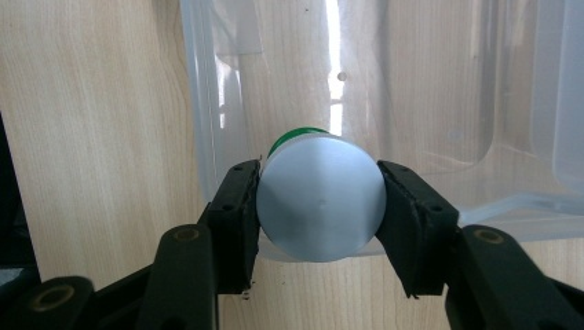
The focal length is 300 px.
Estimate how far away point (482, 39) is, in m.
0.203
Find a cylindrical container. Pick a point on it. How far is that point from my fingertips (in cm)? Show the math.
Where the fingertips would meet: pixel (315, 182), depth ≈ 11.2 cm
Cylindrical container: pixel (320, 200), depth ≈ 8.5 cm
Forward = object depth - fingertip depth = 8.5 - 11.2 = -2.7 cm
Right of the fingertips ≈ -0.1 cm
Down from the fingertips ≈ 0.3 cm
Distance = √(forward² + right² + down²) = √((-2.7)² + (-0.1)² + 0.3²) = 2.7 cm
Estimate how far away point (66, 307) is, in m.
0.051
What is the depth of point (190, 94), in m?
0.200
